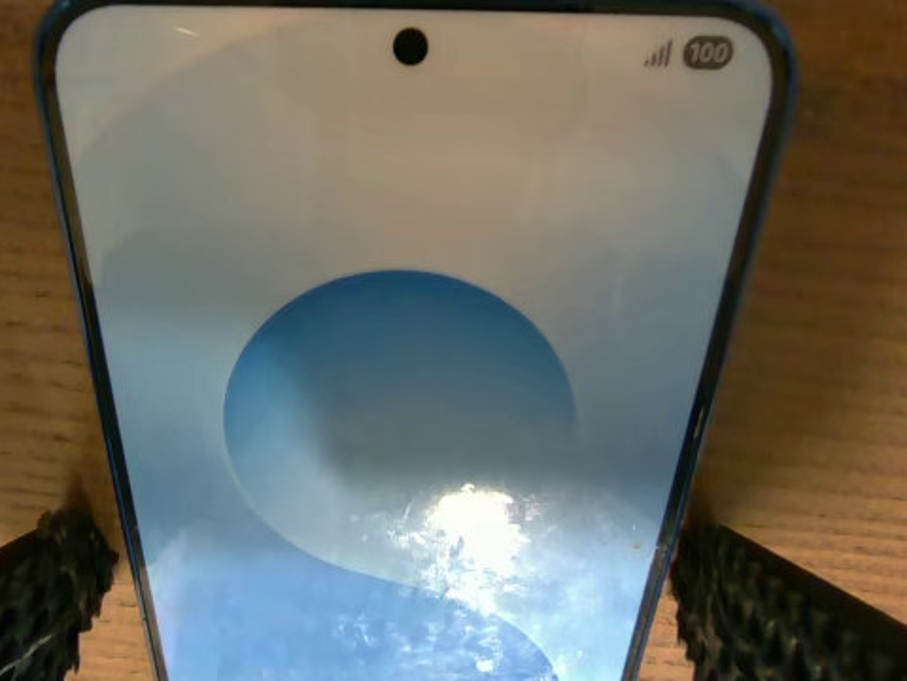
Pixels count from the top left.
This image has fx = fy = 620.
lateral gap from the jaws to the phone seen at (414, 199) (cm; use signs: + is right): 0.4
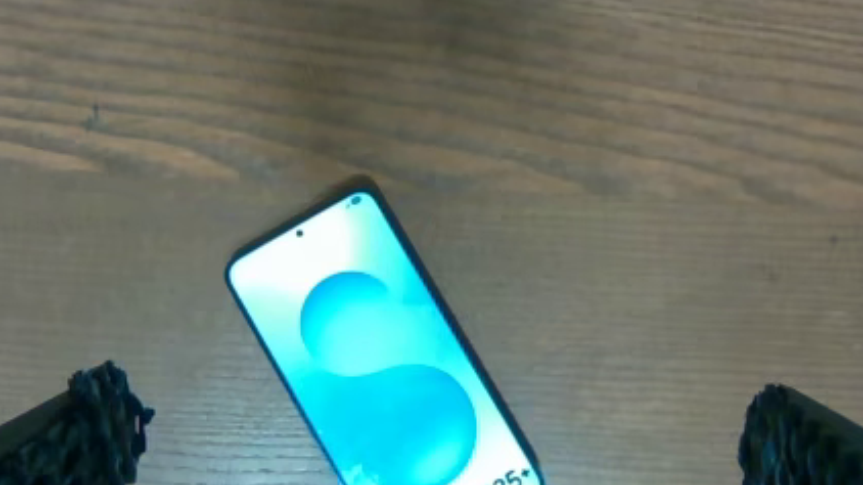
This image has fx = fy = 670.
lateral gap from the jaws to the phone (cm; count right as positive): -1.5
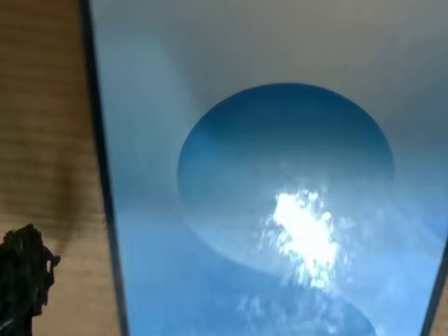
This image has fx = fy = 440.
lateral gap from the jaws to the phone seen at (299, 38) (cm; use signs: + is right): 0.9
